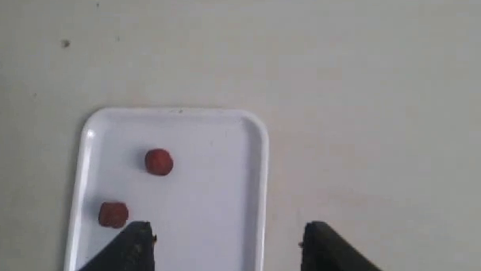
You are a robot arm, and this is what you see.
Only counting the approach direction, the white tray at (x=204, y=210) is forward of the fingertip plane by 8 in.
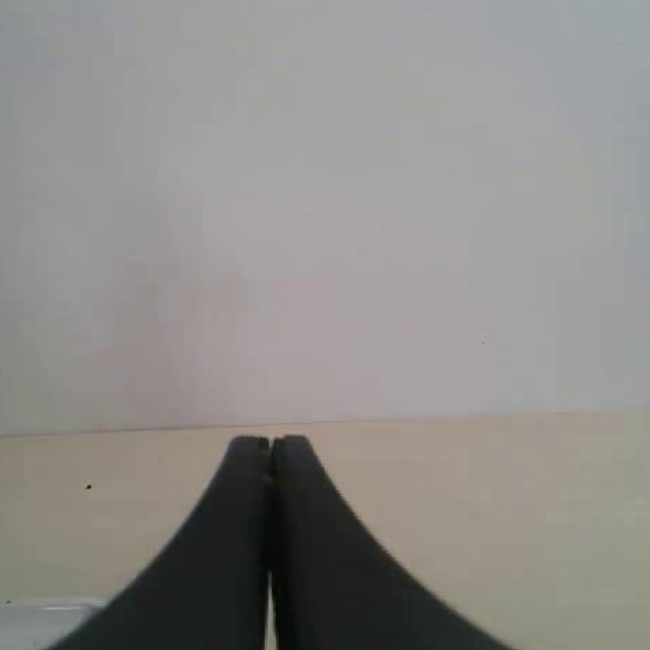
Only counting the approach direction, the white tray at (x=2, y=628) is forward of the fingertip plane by 10 in.
